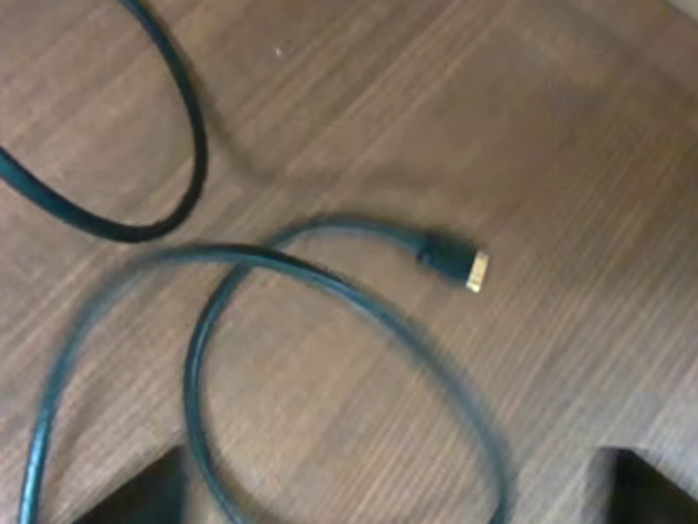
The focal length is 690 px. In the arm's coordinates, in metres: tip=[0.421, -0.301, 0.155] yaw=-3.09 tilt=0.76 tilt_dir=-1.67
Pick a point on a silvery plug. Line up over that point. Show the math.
Silvery plug: at (464, 265)
Where the gripper would land: (342, 464)
Offset right in the picture ≈ 0.045 m
Offset up in the picture ≈ 0.075 m
Picture right, in the arm's axes = (cos(yaw), sin(yaw)) = (cos(-3.09), sin(-3.09)) = (-0.999, -0.052)
Picture up, in the arm's axes = (-sin(yaw), cos(yaw)) = (0.052, -0.999)
Move = offset right × picture right + offset up × picture up = 0.045 × (-0.999, -0.052) + 0.075 × (0.052, -0.999) = (-0.041, -0.077) m
Goal = tip + move = (0.421, -0.301) + (-0.041, -0.077) = (0.380, -0.378) m
Distance to move = √((-0.041)² + (-0.077)²) = 0.087 m
Lined up before moving (within 0.02 m)? 0.087 ≥ 0.02, so no
